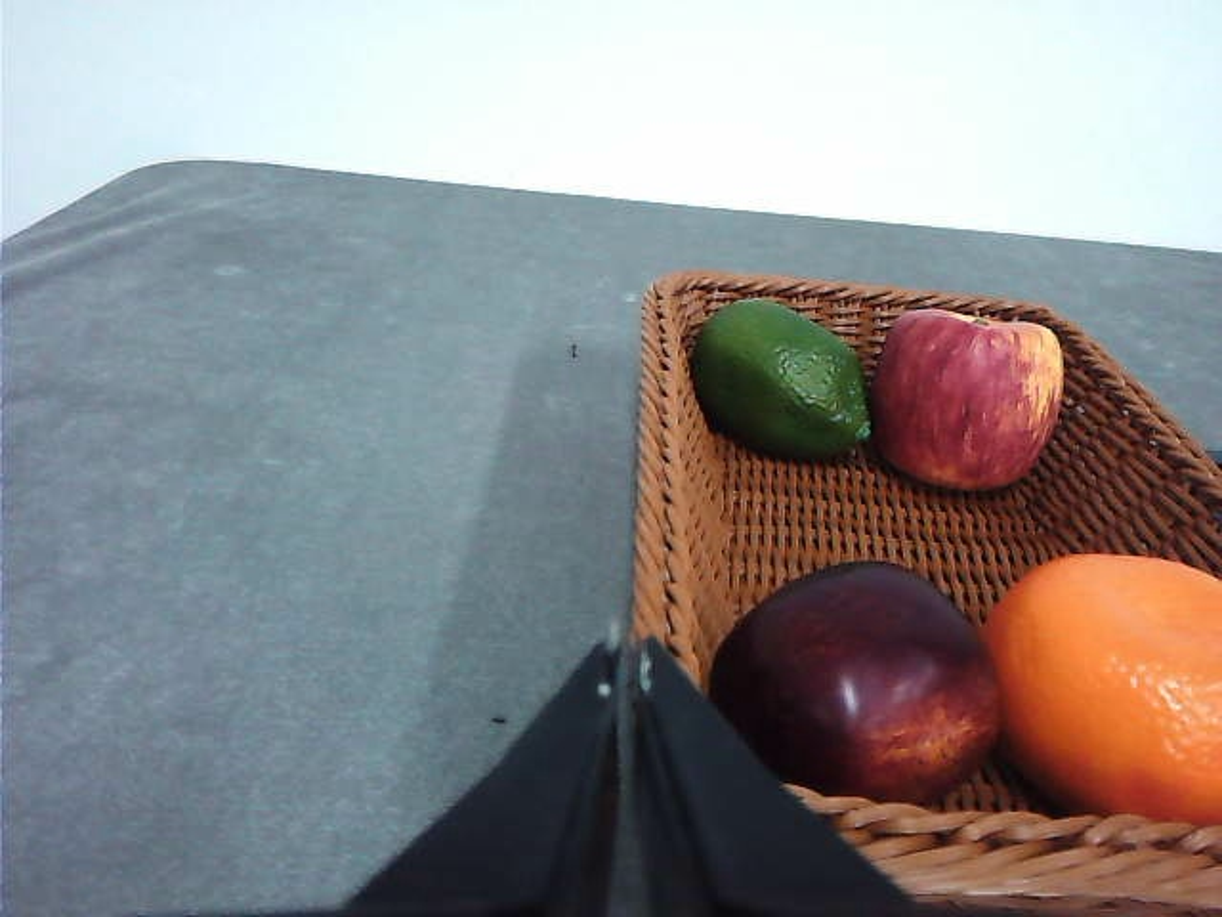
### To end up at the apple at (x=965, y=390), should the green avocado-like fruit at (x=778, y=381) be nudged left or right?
right

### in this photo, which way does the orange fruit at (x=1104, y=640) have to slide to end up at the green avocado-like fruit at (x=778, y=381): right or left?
left

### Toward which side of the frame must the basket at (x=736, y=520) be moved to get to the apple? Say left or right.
right

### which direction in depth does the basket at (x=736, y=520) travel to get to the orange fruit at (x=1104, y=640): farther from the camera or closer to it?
closer

